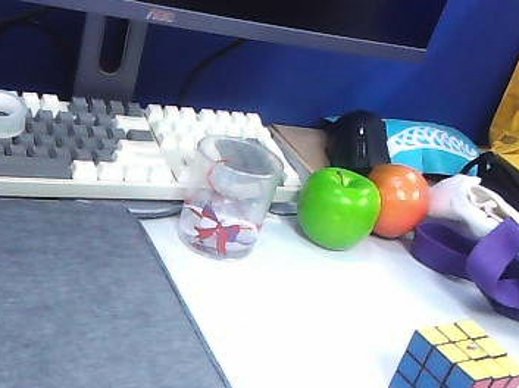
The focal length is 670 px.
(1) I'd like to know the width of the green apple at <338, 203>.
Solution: 7.6 cm
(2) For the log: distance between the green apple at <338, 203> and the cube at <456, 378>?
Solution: 22.5 cm
